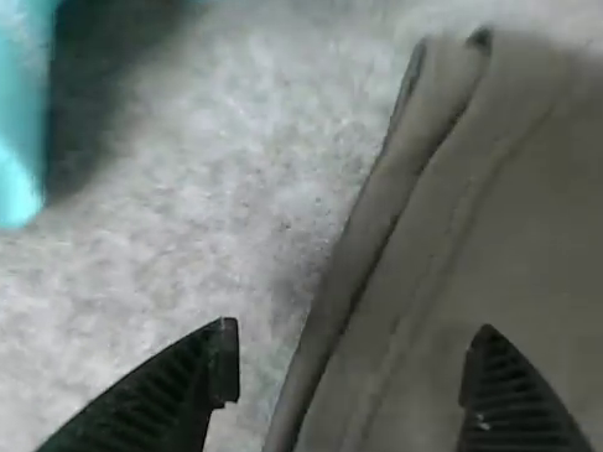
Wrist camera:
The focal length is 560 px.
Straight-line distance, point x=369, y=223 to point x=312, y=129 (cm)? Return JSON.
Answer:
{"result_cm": 2.6}
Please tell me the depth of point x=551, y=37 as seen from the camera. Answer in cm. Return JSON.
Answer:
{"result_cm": 12.8}
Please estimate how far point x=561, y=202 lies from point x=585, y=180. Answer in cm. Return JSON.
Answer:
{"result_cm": 0.7}
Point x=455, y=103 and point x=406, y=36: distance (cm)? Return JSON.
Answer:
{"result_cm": 1.8}
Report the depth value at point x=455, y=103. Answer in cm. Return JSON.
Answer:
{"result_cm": 12.5}
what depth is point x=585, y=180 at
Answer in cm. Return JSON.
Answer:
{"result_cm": 13.7}
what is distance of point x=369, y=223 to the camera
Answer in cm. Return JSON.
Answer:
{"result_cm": 13.5}
